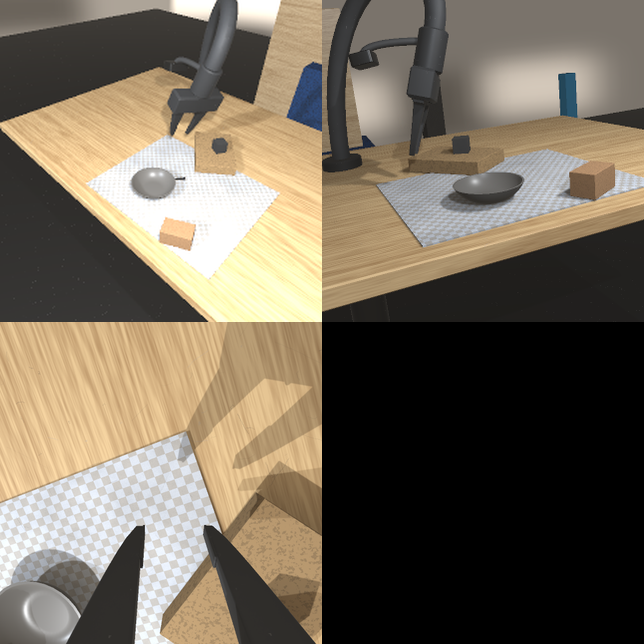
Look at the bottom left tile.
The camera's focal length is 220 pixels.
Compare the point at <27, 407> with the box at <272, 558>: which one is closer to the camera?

The box at <272, 558>

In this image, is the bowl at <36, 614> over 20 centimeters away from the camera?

Yes

